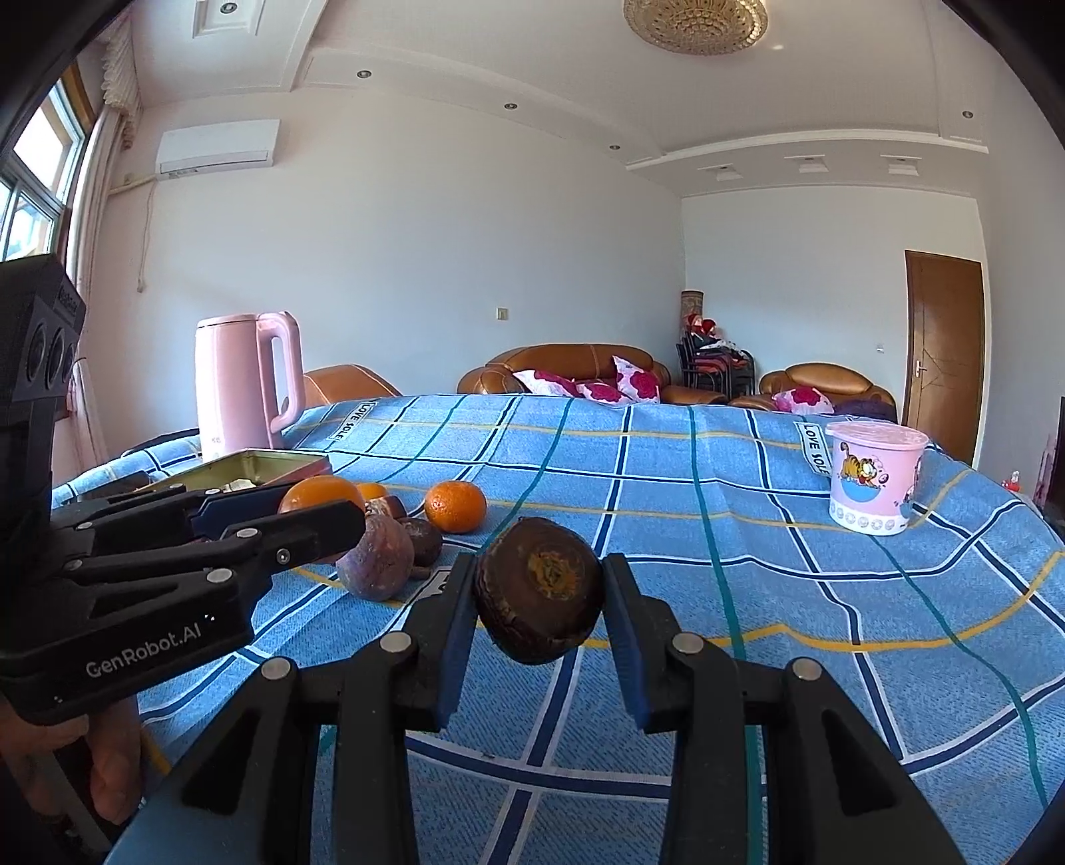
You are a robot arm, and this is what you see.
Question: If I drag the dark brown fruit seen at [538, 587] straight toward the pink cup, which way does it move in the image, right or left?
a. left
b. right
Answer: b. right

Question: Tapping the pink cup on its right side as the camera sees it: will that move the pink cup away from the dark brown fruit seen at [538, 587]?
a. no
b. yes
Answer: a. no

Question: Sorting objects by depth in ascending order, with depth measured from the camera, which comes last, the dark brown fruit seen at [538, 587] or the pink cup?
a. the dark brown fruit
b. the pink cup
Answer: b. the pink cup

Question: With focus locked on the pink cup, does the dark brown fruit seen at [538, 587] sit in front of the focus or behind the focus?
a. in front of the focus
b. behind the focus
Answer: a. in front of the focus

